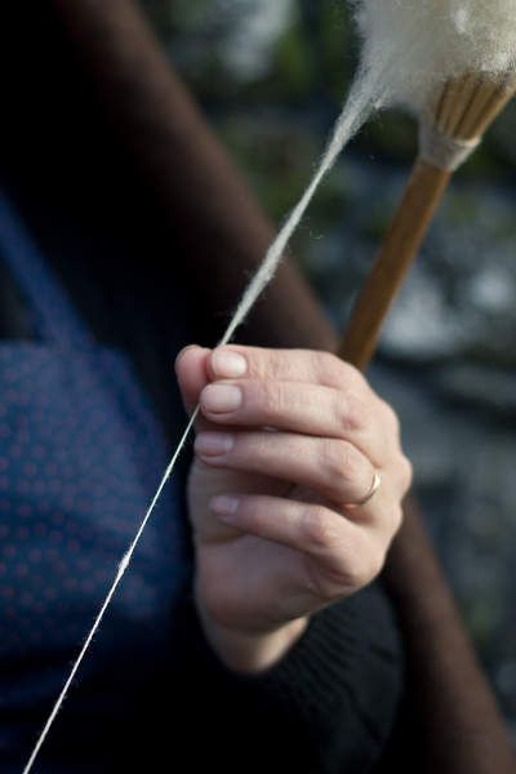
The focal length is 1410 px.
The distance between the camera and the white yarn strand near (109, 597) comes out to 60.9 cm.
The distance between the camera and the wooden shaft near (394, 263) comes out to 67.8 cm.
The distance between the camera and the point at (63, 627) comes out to 84.1 cm.
